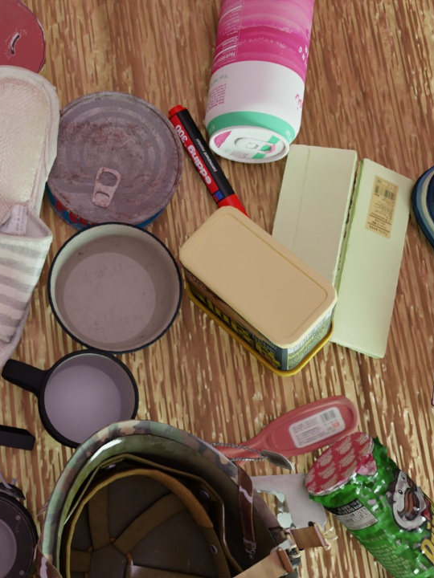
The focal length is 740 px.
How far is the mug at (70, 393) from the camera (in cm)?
61.8
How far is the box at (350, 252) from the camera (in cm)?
69.9
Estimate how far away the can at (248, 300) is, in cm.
62.8
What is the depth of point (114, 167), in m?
0.67
